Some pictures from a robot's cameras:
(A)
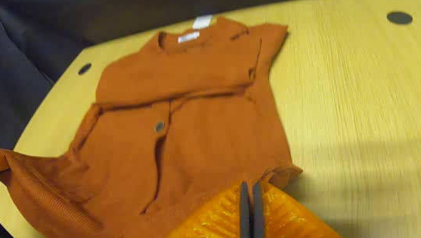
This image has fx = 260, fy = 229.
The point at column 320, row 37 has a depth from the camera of forty centimetres.
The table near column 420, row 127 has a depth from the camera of twenty-three centimetres.
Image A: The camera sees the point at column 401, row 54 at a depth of thirty centimetres.
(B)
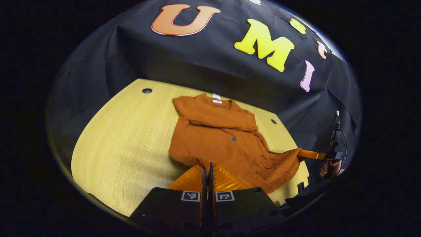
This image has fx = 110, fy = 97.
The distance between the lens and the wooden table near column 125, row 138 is twenty-four centimetres.
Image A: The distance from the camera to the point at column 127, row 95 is forty-four centimetres.
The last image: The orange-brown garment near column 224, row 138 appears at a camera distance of thirty-seven centimetres.
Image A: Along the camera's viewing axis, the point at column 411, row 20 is thirty-three centimetres out.
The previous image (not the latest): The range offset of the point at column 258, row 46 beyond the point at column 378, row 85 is thirteen centimetres.
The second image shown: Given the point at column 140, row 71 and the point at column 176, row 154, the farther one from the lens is the point at column 140, row 71.
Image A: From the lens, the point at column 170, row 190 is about thirty-one centimetres away.
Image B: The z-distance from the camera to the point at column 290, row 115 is seventy-four centimetres.
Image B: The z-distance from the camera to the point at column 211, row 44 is thirty-six centimetres.
